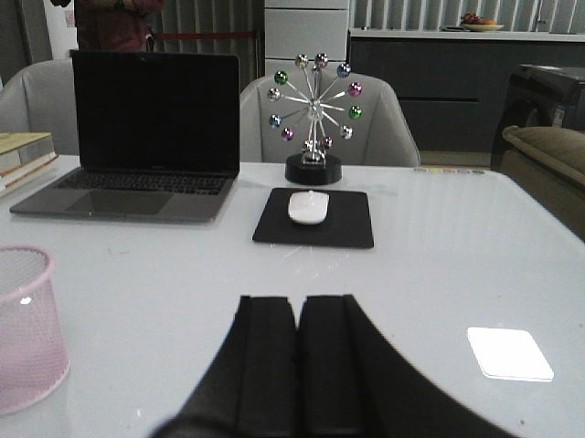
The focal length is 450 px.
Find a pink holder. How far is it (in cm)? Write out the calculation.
Position in the image: (33, 353)
Edges: (34, 248), (34, 402)
Apparent size = 402 − 248 = 154 px
Physical size ≈ 12.1 cm
Distance from the camera = focal length × physical size / apparent size = 450 × 12.1 / 154 = 35.4 cm
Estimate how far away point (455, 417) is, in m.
0.07
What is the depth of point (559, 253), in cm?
59.1
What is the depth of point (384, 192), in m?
0.78
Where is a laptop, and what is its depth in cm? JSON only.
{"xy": [159, 113], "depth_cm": 81.5}
